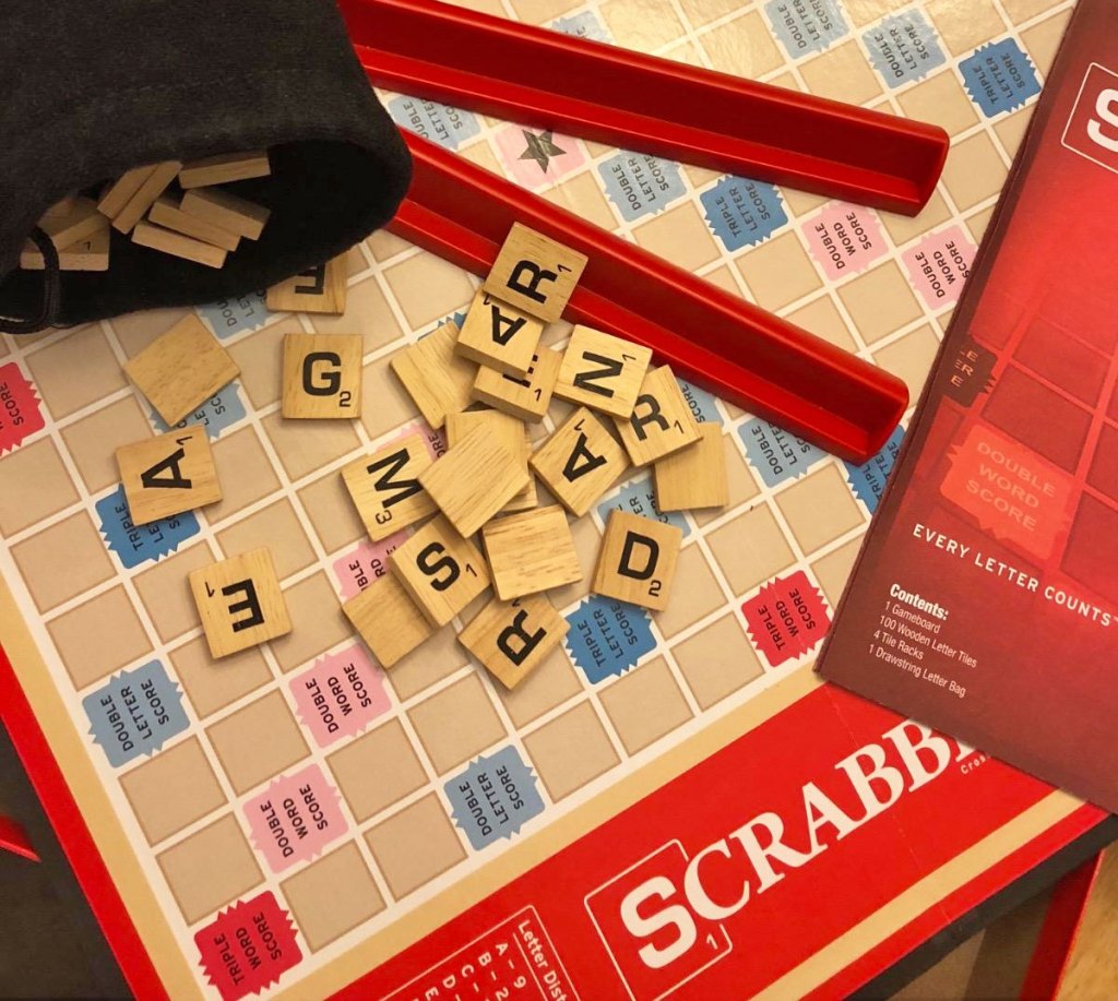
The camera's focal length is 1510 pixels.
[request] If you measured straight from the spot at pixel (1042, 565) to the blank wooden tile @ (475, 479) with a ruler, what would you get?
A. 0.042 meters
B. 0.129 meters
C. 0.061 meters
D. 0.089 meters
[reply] B
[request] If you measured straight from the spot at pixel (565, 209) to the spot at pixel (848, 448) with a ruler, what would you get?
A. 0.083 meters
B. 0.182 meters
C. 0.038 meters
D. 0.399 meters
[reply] A
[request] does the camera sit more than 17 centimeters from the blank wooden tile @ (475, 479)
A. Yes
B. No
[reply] A
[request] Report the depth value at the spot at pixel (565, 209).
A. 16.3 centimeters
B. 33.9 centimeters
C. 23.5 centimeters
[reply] B
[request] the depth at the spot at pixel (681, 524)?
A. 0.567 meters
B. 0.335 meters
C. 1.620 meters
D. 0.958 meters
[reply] B
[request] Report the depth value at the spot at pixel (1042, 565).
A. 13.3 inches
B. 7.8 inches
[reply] A
